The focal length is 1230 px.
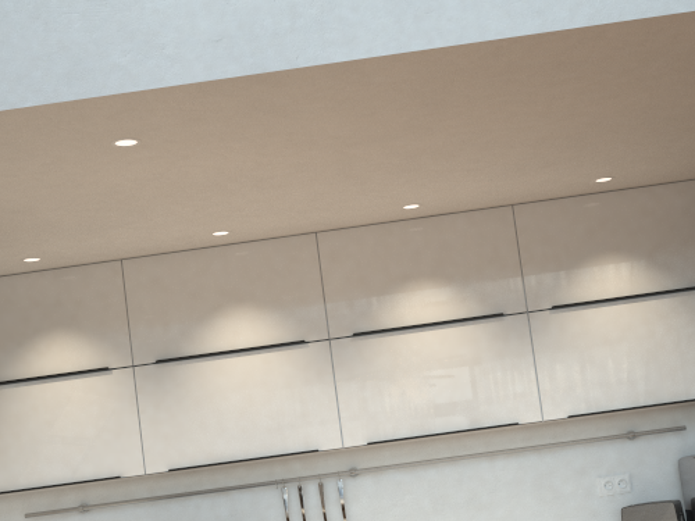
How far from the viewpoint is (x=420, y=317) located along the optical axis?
5294 millimetres

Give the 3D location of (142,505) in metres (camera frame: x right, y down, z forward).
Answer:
(-0.93, 1.11, 5.59)

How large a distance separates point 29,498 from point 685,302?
307cm

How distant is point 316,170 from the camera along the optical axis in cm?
439

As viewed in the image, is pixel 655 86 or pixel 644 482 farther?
pixel 644 482

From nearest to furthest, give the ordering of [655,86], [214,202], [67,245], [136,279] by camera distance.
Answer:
[655,86] → [214,202] → [67,245] → [136,279]

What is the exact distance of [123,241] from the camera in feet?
16.8

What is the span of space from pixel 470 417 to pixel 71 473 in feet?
5.69

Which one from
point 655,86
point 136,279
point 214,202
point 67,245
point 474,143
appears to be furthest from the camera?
point 136,279

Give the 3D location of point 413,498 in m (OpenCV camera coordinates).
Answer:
(0.30, 1.07, 5.47)

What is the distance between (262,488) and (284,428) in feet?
1.43

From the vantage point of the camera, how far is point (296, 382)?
17.4ft

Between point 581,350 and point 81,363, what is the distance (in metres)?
2.16

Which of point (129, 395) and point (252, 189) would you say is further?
point (129, 395)

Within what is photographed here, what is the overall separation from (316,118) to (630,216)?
1983 mm

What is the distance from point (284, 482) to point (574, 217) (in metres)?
1.74

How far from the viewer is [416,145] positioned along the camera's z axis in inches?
166

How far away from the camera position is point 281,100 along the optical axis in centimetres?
360

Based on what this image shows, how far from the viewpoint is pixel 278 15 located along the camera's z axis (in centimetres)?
337

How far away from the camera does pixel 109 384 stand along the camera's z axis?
212 inches

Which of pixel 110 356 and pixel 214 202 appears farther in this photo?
pixel 110 356

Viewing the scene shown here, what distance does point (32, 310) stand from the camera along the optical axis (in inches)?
215

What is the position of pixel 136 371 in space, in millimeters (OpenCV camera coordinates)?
(-910, 484, 5375)
